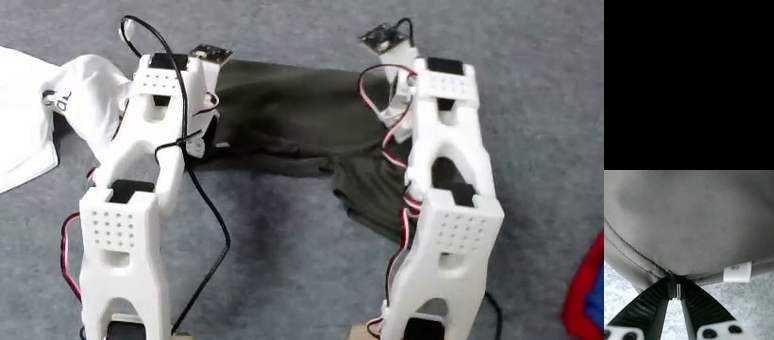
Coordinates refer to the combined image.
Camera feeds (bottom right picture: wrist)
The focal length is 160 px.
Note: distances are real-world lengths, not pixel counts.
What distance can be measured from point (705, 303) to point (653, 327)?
0.108 feet

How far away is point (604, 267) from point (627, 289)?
2.2 cm

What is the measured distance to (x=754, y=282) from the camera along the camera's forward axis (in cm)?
12.4

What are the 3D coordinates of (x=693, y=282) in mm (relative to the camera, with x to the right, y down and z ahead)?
(3, 20, 118)

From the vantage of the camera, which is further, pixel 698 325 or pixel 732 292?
pixel 732 292

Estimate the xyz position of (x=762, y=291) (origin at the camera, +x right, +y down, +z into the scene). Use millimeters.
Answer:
(58, 28, 131)

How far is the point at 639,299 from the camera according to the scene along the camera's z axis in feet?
0.318

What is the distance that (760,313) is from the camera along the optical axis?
0.149 m

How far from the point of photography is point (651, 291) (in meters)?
0.105

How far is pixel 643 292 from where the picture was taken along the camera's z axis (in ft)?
0.339

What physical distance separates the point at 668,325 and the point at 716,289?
58mm

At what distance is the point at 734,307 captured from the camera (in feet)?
0.458

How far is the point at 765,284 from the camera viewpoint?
0.415 feet

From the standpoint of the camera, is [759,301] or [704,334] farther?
[759,301]

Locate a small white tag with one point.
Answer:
[737,272]

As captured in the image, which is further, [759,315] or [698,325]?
[759,315]

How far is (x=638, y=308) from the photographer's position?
0.091 meters
